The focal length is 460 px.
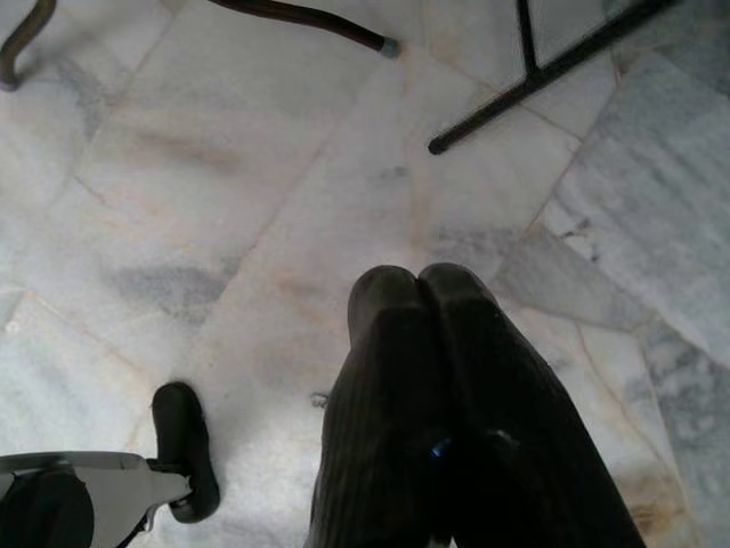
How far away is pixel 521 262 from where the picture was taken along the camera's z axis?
0.66 m

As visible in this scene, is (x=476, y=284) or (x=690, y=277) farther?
(x=690, y=277)

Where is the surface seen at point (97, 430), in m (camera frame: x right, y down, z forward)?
(-0.396, 0.235, 0.679)

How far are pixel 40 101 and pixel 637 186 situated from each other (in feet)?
3.01

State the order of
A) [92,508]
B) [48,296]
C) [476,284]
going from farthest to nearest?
[48,296] → [92,508] → [476,284]

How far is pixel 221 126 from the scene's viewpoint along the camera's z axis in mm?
697

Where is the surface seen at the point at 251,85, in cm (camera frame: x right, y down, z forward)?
(-17.4, -28.2, 69.8)

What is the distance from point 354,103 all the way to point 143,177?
339mm

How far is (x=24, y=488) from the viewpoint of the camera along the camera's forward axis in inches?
12.88

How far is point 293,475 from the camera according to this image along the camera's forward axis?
0.64 meters

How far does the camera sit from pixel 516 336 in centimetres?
7.1

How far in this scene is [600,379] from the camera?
2.123 ft

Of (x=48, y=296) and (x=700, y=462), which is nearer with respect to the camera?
(x=700, y=462)

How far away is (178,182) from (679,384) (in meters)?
0.77

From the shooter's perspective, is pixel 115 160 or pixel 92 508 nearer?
pixel 92 508

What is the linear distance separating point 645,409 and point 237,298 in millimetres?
594

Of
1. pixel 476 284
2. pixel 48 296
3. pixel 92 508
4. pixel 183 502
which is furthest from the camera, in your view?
pixel 48 296

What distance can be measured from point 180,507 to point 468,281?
66.9cm

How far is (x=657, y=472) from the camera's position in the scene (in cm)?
63.7

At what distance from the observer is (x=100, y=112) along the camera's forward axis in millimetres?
718

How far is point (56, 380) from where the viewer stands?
691 mm

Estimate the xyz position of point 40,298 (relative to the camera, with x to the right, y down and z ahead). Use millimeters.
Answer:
(-498, 41, 704)

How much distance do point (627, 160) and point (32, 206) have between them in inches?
35.29
